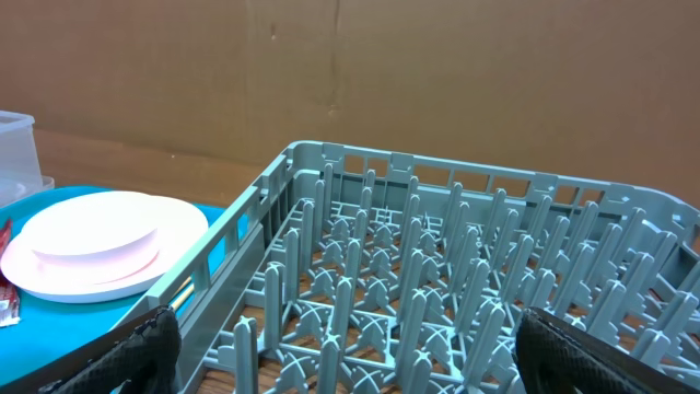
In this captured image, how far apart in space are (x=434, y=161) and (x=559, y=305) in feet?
0.707

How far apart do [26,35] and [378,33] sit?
2.154 ft

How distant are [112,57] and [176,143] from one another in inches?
7.22

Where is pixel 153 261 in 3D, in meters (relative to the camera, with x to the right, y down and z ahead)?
(-0.191, 0.065, 0.349)

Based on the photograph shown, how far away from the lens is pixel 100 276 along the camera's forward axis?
31.4 cm

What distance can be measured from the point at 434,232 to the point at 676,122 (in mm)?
370

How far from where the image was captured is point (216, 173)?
1.998 feet

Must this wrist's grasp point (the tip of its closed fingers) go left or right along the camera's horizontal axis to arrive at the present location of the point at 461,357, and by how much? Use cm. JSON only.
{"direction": "right", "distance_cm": 9.4}

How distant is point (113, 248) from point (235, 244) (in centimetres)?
11.0

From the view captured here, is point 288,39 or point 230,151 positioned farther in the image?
point 230,151

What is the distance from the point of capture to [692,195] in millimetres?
518

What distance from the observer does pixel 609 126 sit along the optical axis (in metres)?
0.504

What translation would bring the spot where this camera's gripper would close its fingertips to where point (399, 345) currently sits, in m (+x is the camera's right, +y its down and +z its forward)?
(0.040, 0.079, 0.173)

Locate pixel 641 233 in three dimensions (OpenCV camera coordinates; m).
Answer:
(0.372, 0.049, 0.444)

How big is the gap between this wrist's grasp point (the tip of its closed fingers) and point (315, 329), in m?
0.224

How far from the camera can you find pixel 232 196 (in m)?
0.541

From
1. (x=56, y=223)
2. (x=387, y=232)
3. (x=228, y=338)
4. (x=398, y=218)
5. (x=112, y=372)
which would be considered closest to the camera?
(x=112, y=372)

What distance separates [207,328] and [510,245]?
318 millimetres

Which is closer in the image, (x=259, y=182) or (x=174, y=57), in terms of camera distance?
(x=259, y=182)

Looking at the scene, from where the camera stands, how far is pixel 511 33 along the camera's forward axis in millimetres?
484

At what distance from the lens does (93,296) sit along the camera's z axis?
0.306 metres

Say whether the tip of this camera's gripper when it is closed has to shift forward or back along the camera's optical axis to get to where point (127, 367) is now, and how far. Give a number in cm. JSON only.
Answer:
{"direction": "back", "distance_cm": 2.1}

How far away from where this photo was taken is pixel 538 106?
0.513 meters

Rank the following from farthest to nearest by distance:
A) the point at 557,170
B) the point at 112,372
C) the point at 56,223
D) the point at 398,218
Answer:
the point at 557,170 → the point at 398,218 → the point at 56,223 → the point at 112,372

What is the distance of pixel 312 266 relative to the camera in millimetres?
378

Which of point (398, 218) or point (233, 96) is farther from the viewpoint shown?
point (233, 96)

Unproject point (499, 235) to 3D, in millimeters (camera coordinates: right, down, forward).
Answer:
(169, 45, 393)
